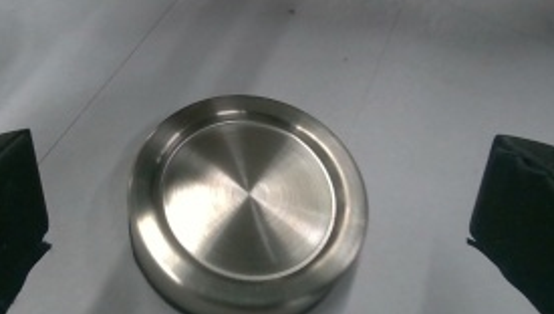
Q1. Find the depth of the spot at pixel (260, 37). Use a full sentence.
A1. In camera coordinates, the spot at pixel (260, 37) has a depth of 19.2 cm.

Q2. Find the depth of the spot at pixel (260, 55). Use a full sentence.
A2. In camera coordinates, the spot at pixel (260, 55) has a depth of 18.6 cm.

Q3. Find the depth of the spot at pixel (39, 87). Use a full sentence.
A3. In camera coordinates, the spot at pixel (39, 87) has a depth of 15.6 cm.

